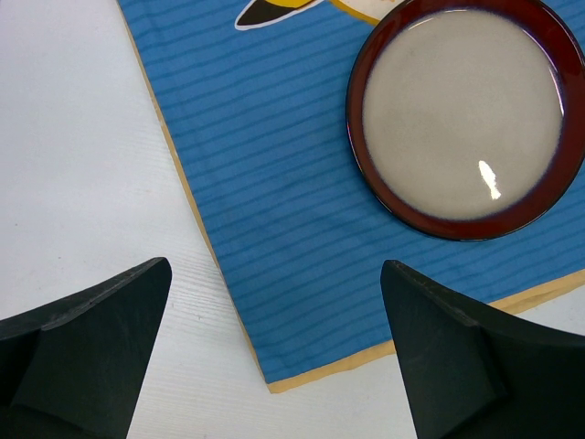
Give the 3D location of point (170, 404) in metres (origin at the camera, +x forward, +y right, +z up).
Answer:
(0.303, -0.101, -0.153)

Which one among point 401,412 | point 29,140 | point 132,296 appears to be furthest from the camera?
point 401,412

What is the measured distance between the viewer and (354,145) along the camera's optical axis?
28.0 cm

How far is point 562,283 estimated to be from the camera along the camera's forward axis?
0.308m

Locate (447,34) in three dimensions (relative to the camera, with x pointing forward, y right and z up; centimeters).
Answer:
(28.9, 13.0, 15.6)

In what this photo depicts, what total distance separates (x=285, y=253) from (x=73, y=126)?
0.652ft

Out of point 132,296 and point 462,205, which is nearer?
point 132,296

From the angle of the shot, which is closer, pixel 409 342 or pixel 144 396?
pixel 409 342

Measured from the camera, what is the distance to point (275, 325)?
29.6 centimetres

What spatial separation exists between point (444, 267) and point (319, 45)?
0.211 meters

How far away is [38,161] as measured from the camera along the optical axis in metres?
0.284

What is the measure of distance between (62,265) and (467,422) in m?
0.309

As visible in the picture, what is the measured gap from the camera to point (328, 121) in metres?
0.291

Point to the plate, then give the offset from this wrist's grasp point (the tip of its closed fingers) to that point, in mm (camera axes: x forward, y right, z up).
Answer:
(466,114), offset (145, 153, 109)

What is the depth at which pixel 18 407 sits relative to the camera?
0.068m

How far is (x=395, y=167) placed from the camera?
0.962 feet

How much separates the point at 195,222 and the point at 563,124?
31.8 centimetres

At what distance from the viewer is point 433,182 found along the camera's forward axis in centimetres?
29.6
